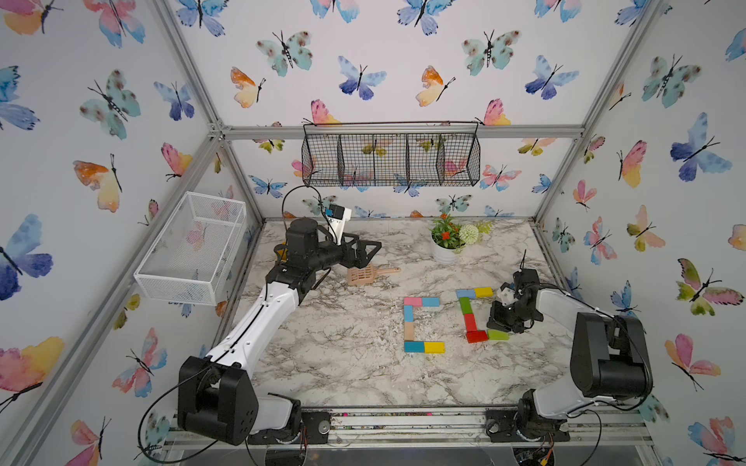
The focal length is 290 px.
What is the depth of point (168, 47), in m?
0.753
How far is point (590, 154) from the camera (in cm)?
96.4
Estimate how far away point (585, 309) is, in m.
0.538
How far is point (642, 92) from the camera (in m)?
0.760
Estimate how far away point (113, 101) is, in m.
0.625
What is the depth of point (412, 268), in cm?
108.2
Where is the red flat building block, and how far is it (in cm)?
(471, 324), 93.6 cm
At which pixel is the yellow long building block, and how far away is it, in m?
(487, 291), 0.995 m
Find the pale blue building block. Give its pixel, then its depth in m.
(461, 293), 1.004 m
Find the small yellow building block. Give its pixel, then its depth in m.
(429, 347), 0.882 m
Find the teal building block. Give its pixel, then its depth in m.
(412, 346), 0.890 m
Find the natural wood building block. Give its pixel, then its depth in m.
(409, 327), 0.921 m
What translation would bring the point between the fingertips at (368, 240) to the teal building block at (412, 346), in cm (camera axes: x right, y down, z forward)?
12.7, 32.0, 11.7
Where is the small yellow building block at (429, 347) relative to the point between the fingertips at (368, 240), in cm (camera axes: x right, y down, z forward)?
17.5, 32.1, 10.9
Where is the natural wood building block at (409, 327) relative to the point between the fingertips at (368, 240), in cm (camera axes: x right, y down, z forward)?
11.9, 27.2, 14.8
